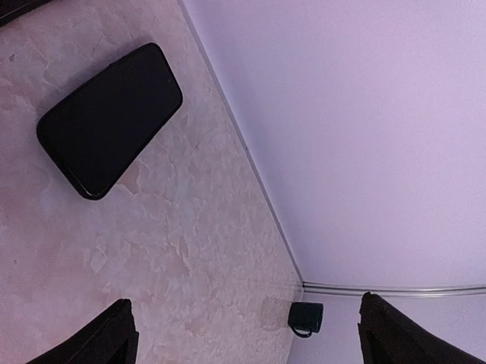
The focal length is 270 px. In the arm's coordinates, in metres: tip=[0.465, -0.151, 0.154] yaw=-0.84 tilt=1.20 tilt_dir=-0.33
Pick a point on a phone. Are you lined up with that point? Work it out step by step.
Phone: pixel (96, 130)
Spot straight below the gripper: (58, 259)
Offset right in the picture ≈ 0.029 m
Offset up in the picture ≈ 0.094 m
Picture right, in the arm's axes = (cos(yaw), sin(yaw)) = (cos(-0.84), sin(-0.84)) = (0.667, -0.745)
Picture up, in the arm's axes = (-sin(yaw), cos(yaw)) = (0.745, 0.667)
Move = offset right * picture right + offset up * picture up = 0.029 * (0.667, -0.745) + 0.094 * (0.745, 0.667) = (0.089, 0.041) m
New position = tip + move = (0.465, -0.151) + (0.089, 0.041) = (0.554, -0.110) m
Length of the move = sqrt(0.089^2 + 0.041^2) = 0.098 m
Lined up (within 0.02 m)? 0.098 >= 0.02, so no
